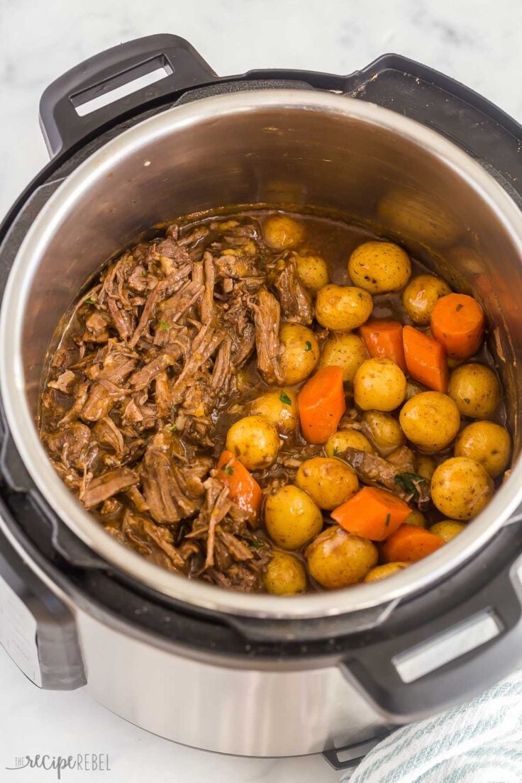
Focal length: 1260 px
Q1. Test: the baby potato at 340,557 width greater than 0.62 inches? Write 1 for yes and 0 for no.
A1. 1

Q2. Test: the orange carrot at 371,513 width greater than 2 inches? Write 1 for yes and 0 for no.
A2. 0

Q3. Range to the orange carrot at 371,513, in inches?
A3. about 23.6 inches

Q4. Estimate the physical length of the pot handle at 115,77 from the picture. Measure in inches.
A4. about 3.3 inches

